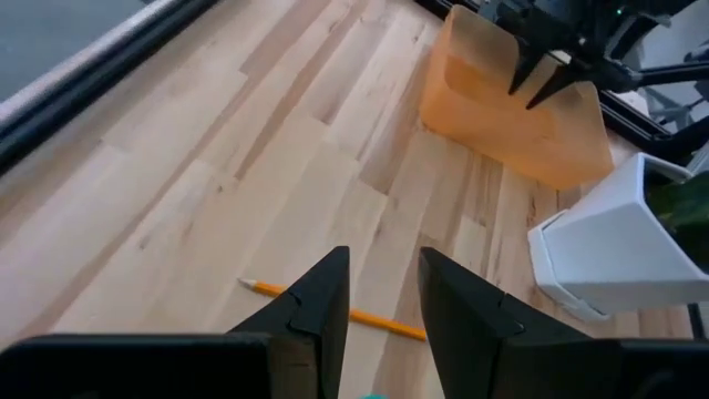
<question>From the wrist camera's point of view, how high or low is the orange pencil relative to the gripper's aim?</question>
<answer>Down: 164 millimeters</answer>
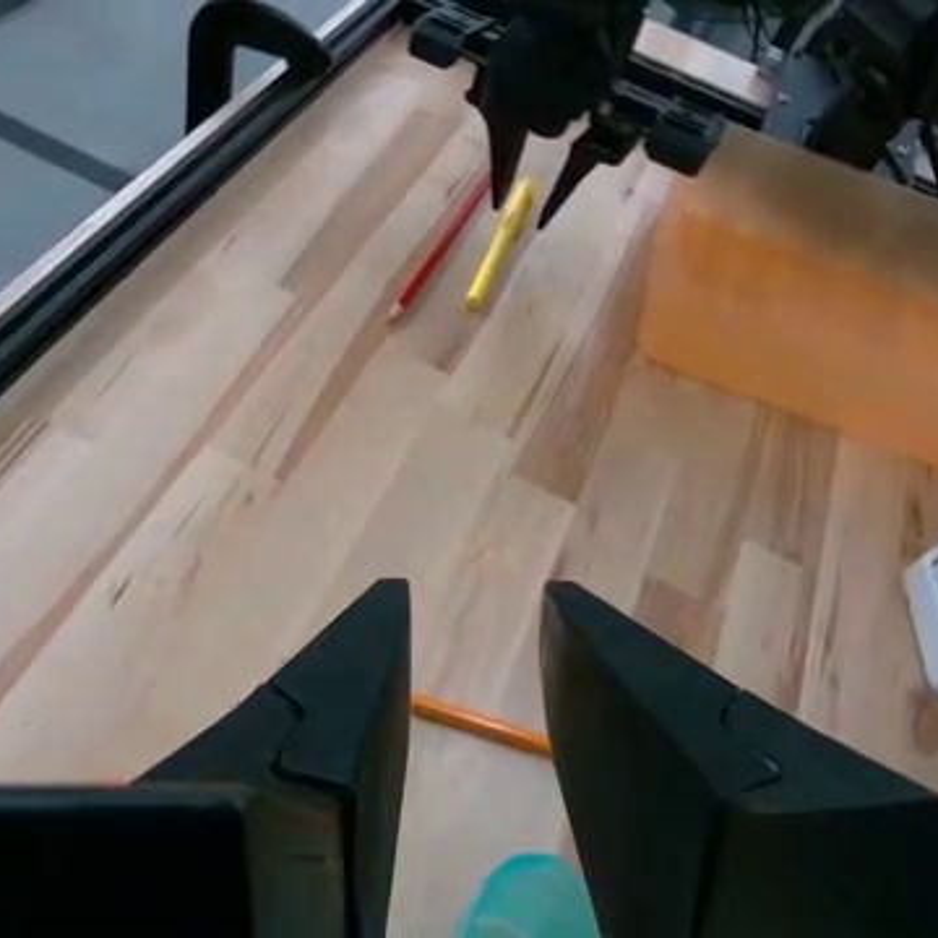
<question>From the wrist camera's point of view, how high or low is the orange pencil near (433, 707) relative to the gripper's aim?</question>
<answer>Down: 159 millimeters</answer>
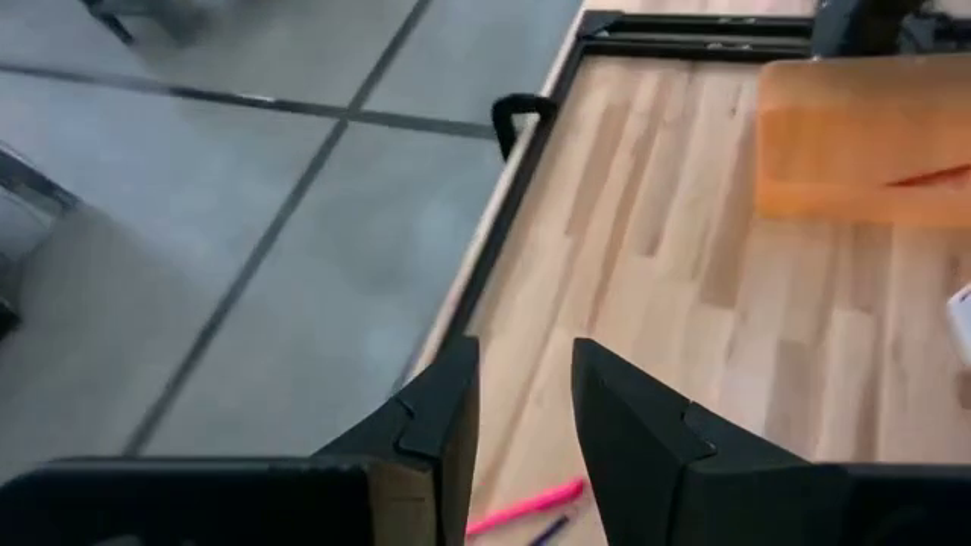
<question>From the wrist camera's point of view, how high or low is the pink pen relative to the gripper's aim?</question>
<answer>Down: 301 millimeters</answer>
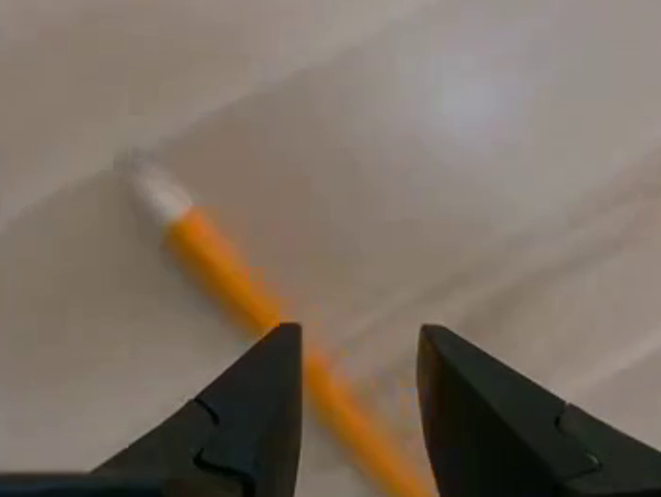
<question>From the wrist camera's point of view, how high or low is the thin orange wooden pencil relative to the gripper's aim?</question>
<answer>Up: 16 millimeters</answer>
